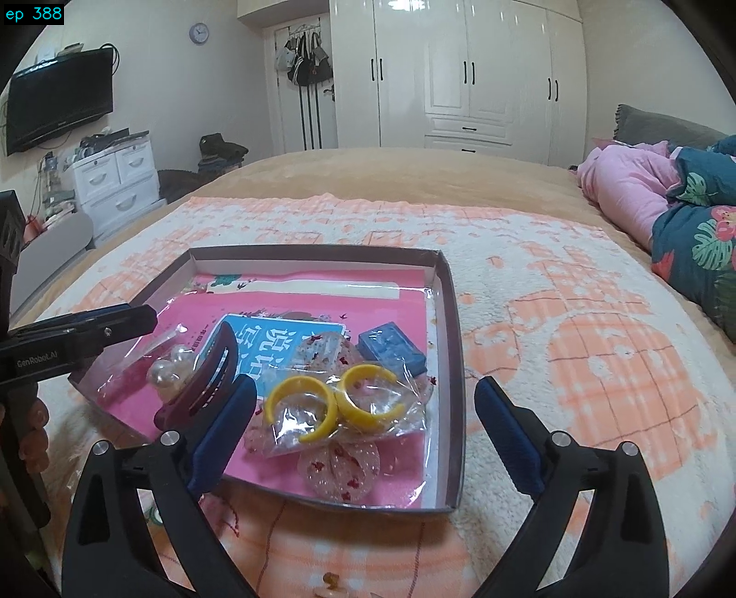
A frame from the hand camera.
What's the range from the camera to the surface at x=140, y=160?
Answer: 104.2 cm
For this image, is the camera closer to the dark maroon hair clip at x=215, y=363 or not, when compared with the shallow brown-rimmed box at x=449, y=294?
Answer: yes
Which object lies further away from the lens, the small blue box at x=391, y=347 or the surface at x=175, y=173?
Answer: the surface at x=175, y=173
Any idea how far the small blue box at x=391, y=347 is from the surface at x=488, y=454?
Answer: 9.3 cm
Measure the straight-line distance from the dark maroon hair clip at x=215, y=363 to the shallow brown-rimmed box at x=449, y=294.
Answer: 18.0 cm
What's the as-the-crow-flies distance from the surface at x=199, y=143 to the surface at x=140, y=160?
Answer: 94.9 cm
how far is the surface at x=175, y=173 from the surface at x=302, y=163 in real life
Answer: 100.5 cm
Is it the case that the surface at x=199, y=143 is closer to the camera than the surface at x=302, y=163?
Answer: no
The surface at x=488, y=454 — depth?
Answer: 13.6 cm
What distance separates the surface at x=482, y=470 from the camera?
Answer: 12.8 cm
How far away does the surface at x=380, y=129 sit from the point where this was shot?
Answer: 216.9 cm
